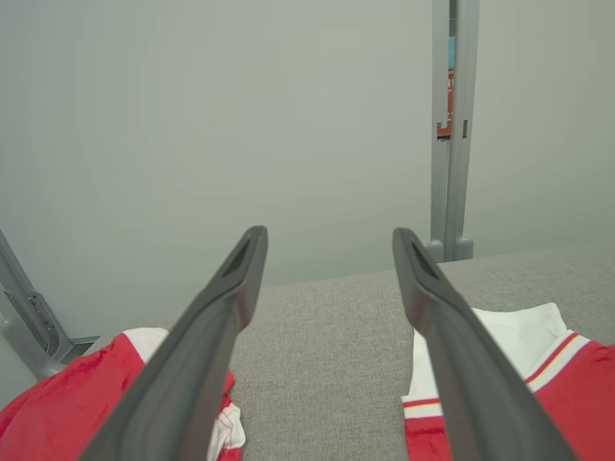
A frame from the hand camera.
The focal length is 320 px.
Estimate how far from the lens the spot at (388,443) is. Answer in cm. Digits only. 21.9
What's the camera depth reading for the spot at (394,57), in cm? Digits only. 54.5
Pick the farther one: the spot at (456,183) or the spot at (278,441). spot at (456,183)
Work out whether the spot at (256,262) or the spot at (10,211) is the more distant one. spot at (10,211)
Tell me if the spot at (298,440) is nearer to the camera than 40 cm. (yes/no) yes
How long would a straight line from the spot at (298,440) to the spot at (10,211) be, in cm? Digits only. 80.4
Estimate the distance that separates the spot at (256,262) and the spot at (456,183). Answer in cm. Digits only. 65.3
